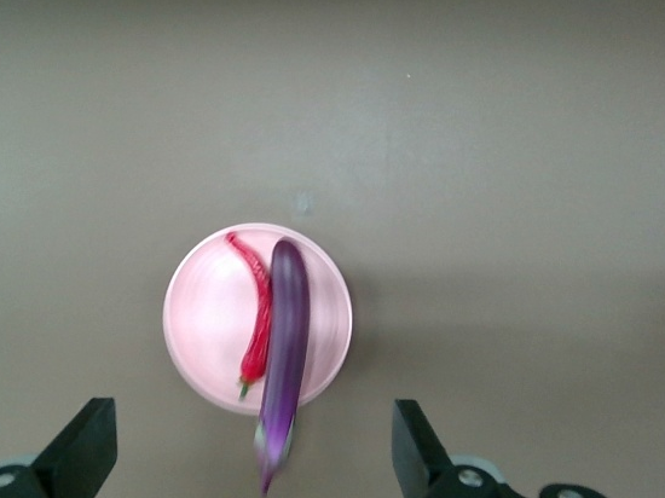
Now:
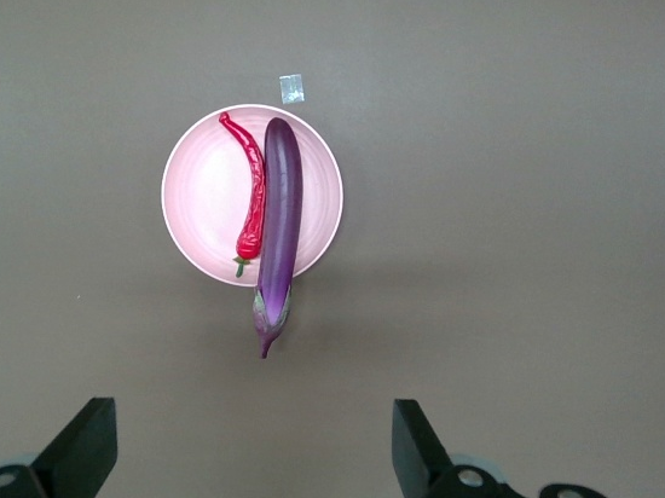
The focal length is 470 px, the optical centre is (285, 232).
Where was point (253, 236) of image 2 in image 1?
[257, 357]
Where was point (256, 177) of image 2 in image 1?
[262, 298]
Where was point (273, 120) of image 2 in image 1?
[281, 241]
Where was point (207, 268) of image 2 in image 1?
[209, 390]
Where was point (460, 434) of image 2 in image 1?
out of view
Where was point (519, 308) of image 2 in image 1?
[544, 442]
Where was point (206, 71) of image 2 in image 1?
[214, 186]
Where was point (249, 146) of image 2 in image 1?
[256, 266]
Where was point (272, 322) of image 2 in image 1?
[274, 458]
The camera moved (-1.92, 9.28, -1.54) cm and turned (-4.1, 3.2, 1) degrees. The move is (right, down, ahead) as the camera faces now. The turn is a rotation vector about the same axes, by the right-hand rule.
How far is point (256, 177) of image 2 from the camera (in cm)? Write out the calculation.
Match in image 1: (262, 298)
Lens distortion: small
Without the rotation = (262, 298) rotated by (4.1, -3.2, -1) degrees = (237, 265)
Parallax in y = 265 − 177 = 88 px
Pixels from centre = 265 − 232 = 33 px
Depth = (focal length × move down − pixels from centre × move ahead) / parallax = (470 × 9.28 − 33 × (-1.54)) / 88 = (4361.6 − (-50.82)) / 88 = 4412.42 / 88 = 50.1 cm
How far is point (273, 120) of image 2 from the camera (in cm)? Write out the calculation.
Match in image 1: (281, 241)
Lens distortion: small
Without the rotation = (281, 241) rotated by (4.1, -3.2, -1) degrees = (255, 208)
Parallax in y = 208 − 120 = 88 px
Pixels from centre = 208 − 232 = -24 px
Depth = (focal length × move down − pixels from centre × move ahead) / parallax = (470 × 9.28 − (-24) × (-1.54)) / 88 = (4361.6 − 36.96) / 88 = 4324.64 / 88 = 49.1 cm
